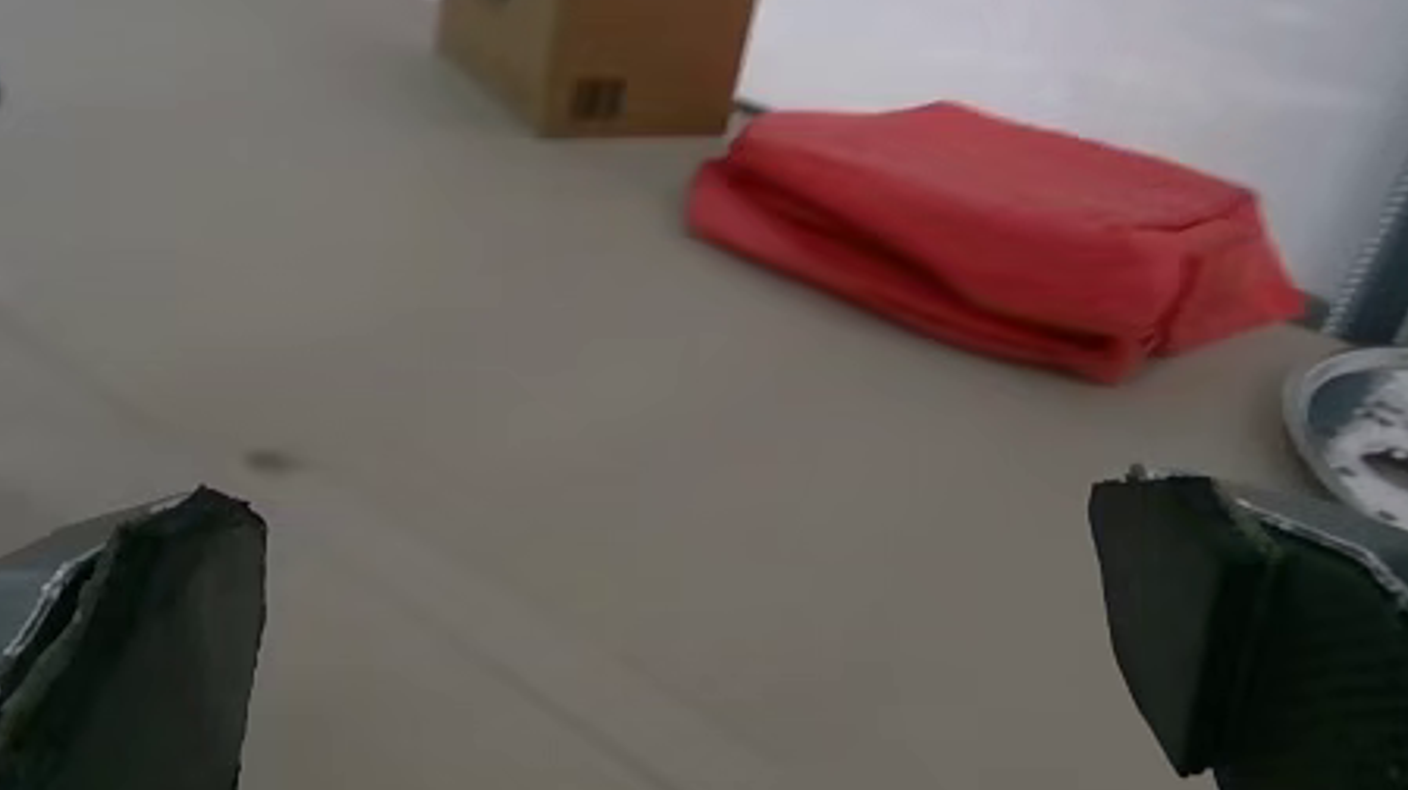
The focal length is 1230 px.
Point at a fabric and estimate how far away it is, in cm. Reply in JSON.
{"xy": [1033, 246], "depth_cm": 44.4}
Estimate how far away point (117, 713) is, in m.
0.070
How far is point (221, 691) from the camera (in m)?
0.089
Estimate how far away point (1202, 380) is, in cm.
44.4
